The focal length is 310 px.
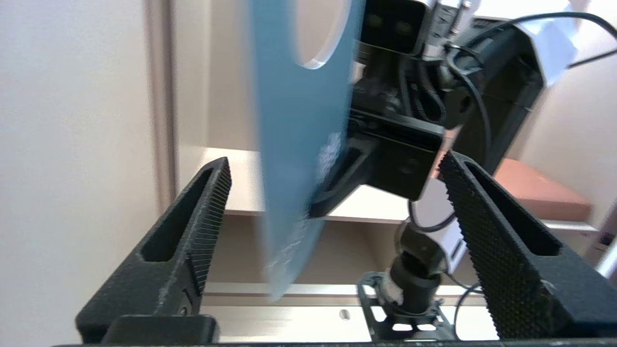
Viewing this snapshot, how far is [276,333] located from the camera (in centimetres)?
104.1

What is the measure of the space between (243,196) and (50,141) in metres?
0.669

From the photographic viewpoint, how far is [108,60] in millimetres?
498

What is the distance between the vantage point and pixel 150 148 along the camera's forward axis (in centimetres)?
71.6

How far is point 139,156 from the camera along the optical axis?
2.147 ft

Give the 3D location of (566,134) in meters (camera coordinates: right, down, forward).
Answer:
(1.094, -0.188, 1.323)

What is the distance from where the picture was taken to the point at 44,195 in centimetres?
35.7

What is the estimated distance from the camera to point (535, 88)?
1.177 ft

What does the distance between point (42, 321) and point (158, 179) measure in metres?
0.450

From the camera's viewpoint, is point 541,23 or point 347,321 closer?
point 541,23

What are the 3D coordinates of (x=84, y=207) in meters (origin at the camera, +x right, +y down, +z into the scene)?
(-0.324, 0.041, 0.445)

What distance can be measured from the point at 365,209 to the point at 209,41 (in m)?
0.828

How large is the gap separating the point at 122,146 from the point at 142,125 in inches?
4.13

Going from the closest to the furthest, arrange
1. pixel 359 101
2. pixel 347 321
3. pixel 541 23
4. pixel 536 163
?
pixel 359 101, pixel 541 23, pixel 347 321, pixel 536 163

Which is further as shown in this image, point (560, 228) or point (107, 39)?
point (560, 228)

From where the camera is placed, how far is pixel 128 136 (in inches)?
23.32

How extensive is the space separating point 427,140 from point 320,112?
85 mm

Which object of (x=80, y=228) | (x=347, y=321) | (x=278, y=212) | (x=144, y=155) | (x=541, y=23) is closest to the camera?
(x=278, y=212)

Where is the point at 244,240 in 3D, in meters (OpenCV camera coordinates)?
(-0.275, 0.263, 1.328)

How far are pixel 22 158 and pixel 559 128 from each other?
1.739 m

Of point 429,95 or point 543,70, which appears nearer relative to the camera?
point 429,95

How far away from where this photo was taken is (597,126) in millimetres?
1207

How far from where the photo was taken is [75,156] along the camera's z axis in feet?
1.372
